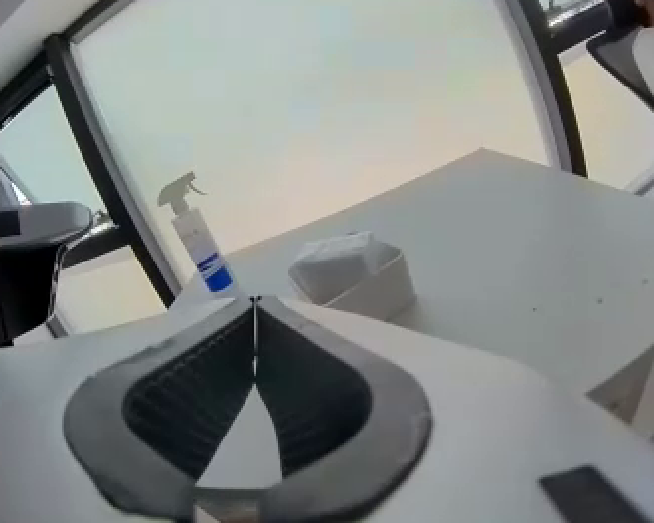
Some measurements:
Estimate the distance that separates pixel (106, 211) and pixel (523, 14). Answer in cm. 176.1
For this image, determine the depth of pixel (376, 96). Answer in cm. 90.2
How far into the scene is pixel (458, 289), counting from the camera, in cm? 36.8
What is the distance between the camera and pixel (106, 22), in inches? 27.5
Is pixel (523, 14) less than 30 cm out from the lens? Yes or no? no
